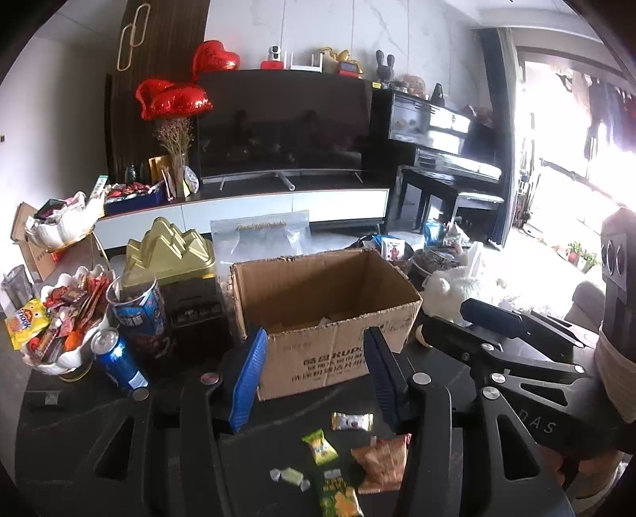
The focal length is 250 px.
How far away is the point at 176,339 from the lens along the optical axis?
14.89 inches

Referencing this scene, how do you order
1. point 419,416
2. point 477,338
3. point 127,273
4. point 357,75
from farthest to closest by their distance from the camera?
point 357,75
point 127,273
point 477,338
point 419,416

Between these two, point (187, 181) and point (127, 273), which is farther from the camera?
point (187, 181)

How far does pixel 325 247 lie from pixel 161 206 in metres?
1.050

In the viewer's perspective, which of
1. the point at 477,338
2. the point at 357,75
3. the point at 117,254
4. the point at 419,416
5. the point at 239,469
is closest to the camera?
the point at 419,416

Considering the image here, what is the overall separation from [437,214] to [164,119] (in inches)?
82.56

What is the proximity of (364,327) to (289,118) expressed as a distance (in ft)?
4.967

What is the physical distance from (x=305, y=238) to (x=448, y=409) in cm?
47.6

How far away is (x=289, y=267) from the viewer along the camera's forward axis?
1.232 feet

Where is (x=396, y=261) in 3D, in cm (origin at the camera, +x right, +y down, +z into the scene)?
(19.6, -2.2, 56.6)

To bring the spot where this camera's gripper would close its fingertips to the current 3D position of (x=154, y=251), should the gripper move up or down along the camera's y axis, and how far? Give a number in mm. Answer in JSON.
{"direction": "up", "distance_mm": 71}

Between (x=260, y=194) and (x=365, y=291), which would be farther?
(x=260, y=194)

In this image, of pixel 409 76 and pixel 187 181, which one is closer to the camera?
pixel 187 181

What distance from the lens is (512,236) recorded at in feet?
7.199

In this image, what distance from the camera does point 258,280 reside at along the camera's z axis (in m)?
0.370

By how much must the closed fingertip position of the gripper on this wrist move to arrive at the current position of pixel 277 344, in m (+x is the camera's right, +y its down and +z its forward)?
(-0.039, 0.043, 0.117)

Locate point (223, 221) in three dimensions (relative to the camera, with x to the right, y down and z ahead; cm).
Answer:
(-17.3, -9.3, 43.6)

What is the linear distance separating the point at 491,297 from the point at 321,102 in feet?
4.973

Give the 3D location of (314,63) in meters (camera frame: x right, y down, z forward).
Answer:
(-0.002, -1.371, 1.185)

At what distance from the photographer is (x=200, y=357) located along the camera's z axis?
37.1 centimetres

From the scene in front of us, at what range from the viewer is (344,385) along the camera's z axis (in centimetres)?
34.9

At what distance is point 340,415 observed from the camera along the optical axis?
0.300m

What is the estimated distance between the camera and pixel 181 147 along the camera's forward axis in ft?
3.882

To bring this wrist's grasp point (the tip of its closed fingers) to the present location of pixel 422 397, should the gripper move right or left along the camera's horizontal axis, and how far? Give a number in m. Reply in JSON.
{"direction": "right", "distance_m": 0.037}

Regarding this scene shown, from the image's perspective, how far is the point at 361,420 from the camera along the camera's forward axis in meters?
0.291

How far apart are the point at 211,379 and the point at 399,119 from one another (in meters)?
1.847

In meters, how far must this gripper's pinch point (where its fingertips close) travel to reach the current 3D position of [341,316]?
0.340
